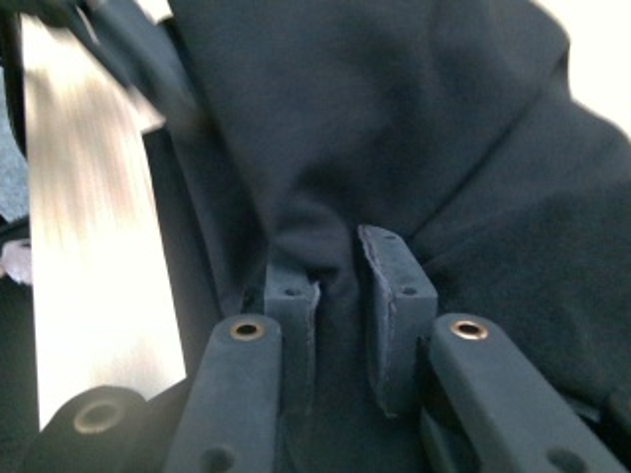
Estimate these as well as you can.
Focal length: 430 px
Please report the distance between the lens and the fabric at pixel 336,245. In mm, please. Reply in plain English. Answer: Approximately 102 mm.
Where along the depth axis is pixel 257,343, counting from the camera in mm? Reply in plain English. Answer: Looks like 66 mm.
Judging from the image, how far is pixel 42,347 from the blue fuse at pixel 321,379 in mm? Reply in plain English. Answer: I don't see the blue fuse anywhere in the frame.
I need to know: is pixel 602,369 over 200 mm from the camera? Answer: no
